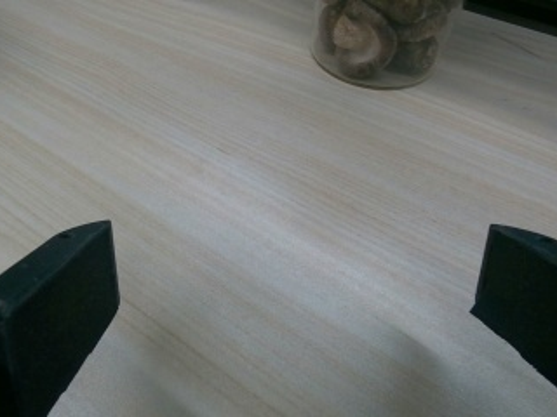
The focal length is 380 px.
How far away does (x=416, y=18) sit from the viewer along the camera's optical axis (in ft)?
0.516

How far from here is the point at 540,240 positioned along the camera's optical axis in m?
0.079

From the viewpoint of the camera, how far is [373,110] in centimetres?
17.2

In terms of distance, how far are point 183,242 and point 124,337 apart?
1.36 inches

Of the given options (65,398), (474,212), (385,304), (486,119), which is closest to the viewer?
(65,398)

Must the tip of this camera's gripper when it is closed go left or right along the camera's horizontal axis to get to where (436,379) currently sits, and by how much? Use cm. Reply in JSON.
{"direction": "right", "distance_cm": 3.9}

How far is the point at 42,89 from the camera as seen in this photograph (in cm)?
16.7

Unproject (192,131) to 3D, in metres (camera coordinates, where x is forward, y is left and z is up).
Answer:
(0.156, 0.036, 0.032)

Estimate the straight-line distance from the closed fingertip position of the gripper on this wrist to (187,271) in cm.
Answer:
3.5

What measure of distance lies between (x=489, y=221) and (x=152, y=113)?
0.460 feet

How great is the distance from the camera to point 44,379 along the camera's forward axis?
0.059 m

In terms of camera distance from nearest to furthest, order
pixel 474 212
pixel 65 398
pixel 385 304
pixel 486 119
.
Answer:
pixel 65 398, pixel 385 304, pixel 474 212, pixel 486 119

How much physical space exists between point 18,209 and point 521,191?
186 mm

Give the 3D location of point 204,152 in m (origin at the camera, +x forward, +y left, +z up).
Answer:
(0.150, 0.030, 0.023)

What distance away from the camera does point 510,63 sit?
0.657ft

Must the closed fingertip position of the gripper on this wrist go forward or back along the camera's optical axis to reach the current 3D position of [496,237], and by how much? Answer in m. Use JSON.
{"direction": "back", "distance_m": 0.028}

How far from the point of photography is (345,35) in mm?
169

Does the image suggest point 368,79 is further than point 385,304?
Yes

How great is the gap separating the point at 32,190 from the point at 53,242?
0.079 meters

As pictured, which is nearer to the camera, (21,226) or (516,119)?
(21,226)

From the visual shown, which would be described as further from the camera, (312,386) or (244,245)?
(244,245)

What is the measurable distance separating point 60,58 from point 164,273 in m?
0.136

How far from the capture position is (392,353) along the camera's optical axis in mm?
109

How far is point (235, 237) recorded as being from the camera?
0.128 meters

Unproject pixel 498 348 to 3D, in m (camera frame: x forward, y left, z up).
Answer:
(0.112, -0.064, -0.041)

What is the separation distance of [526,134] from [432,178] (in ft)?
0.181

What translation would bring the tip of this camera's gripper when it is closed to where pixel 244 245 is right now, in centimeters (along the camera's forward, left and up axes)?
(1.3, 1.5, -0.4)
